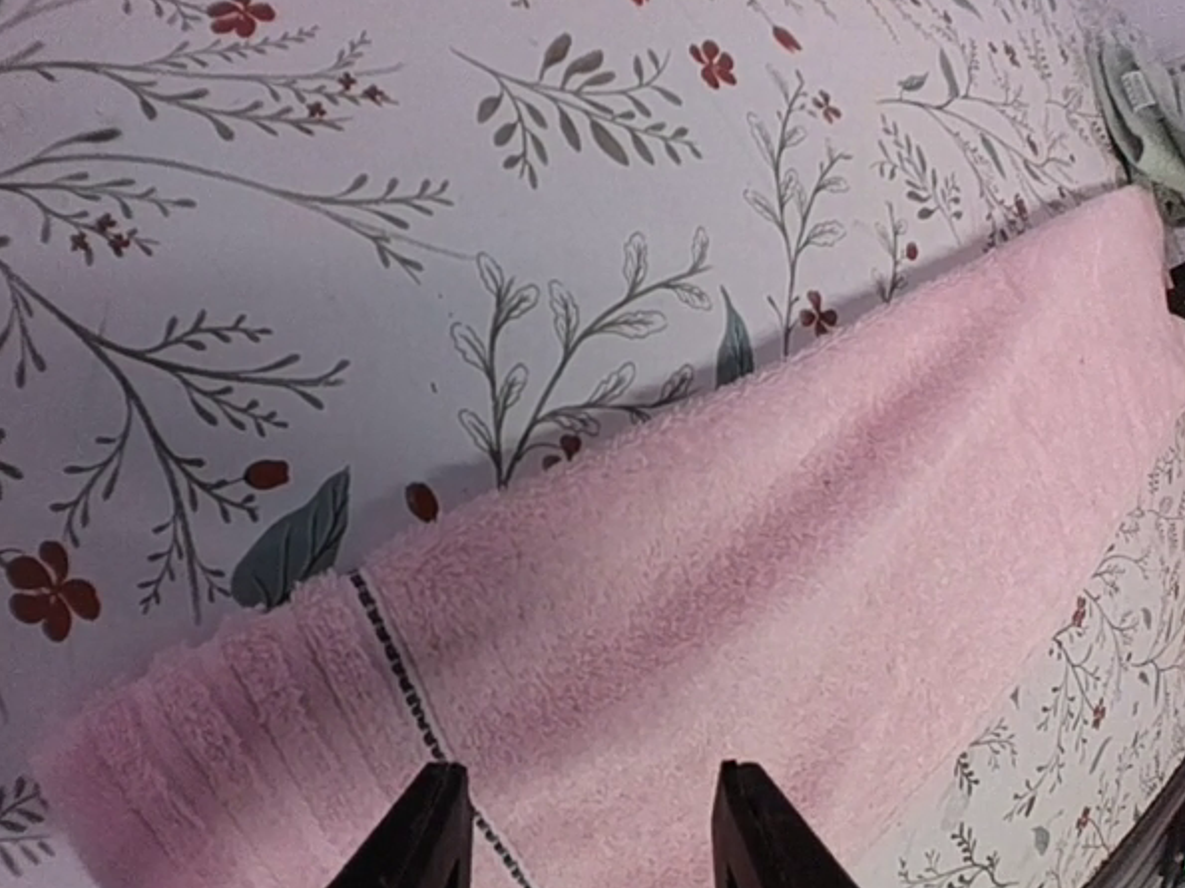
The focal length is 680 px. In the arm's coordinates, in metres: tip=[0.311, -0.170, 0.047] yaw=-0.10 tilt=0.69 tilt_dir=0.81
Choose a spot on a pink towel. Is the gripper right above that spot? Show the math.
Pink towel: at (799, 578)
Spot straight below the gripper: (505, 723)
Gap right in the picture ≈ 0.076 m
Gap up in the picture ≈ 0.026 m
Picture right, in the arm's axes = (cos(yaw), sin(yaw)) = (cos(-0.10), sin(-0.10)) = (0.995, -0.100)
Picture up, in the arm's axes = (-sin(yaw), cos(yaw)) = (0.100, 0.995)
Move = gap right × picture right + gap up × picture up = 0.076 × (0.995, -0.100) + 0.026 × (0.100, 0.995) = (0.078, 0.018) m
New position = tip + move = (0.311, -0.170) + (0.078, 0.018) = (0.389, -0.152) m
Distance to move = √(0.078² + 0.018²) = 0.080 m
Lined up (within 0.02 m)? 0.080 ≥ 0.02, so no
